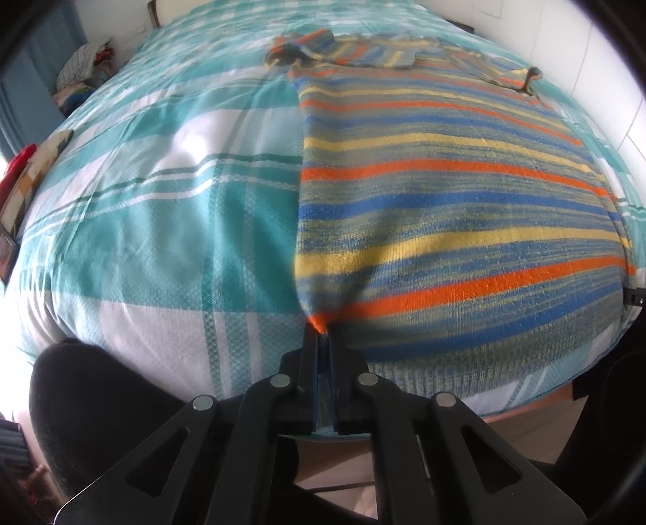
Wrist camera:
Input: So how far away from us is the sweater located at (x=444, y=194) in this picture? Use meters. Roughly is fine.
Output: Around 0.11 m.
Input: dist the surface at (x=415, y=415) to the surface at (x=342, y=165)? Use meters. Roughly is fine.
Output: Best guess: 0.12 m.
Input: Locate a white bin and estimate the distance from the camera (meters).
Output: This image doesn't seem to have a white bin in it.
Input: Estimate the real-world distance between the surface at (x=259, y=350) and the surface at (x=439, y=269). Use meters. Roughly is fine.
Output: Just about 0.08 m.
